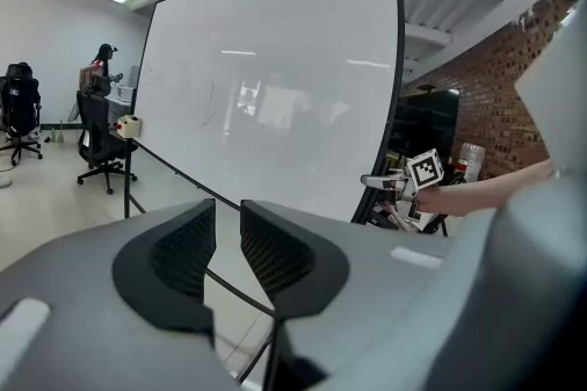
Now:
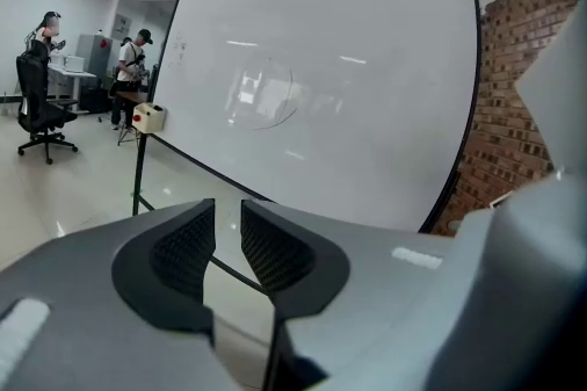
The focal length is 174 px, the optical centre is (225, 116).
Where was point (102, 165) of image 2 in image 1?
[163, 195]
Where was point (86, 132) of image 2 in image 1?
[143, 161]
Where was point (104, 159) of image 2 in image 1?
[164, 189]
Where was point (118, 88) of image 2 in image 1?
hidden
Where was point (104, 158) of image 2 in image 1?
[164, 188]
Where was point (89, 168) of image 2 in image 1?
[151, 199]
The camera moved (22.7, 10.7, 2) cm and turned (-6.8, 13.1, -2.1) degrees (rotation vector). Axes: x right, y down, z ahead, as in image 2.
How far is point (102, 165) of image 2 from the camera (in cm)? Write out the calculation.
Match in image 1: (163, 195)
Lens distortion: too large to triangulate
Estimated depth ≈ 163.7 cm
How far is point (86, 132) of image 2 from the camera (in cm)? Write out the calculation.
Match in image 1: (143, 161)
Lens distortion: too large to triangulate
Estimated depth ≈ 214.3 cm
